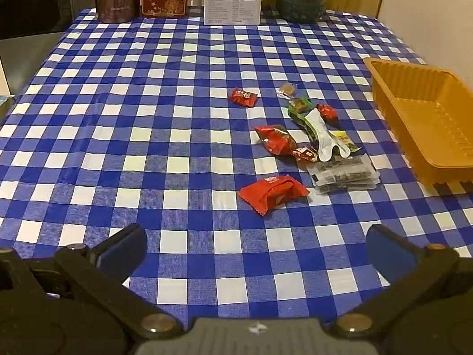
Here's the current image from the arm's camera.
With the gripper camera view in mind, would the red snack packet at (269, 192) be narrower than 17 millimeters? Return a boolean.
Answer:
false
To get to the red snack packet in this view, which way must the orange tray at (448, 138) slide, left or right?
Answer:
left
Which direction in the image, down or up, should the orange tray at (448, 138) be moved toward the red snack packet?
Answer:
down
